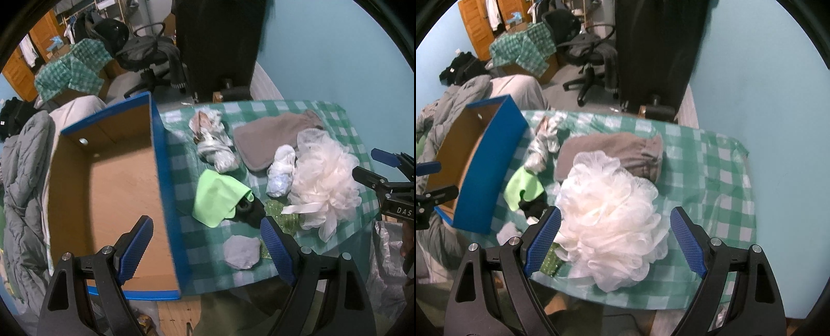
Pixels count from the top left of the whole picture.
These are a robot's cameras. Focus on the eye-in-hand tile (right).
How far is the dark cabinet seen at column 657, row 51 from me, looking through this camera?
It's roughly 71.9 cm from the lens.
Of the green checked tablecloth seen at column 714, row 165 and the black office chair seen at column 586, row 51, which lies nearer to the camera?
Pretty sure it's the green checked tablecloth.
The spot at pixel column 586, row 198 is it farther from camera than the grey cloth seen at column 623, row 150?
no
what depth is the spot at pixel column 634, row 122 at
I'd say 35.2 cm.
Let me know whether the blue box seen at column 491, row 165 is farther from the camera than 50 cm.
no
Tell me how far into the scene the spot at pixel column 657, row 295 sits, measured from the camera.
About 19.7 cm from the camera.
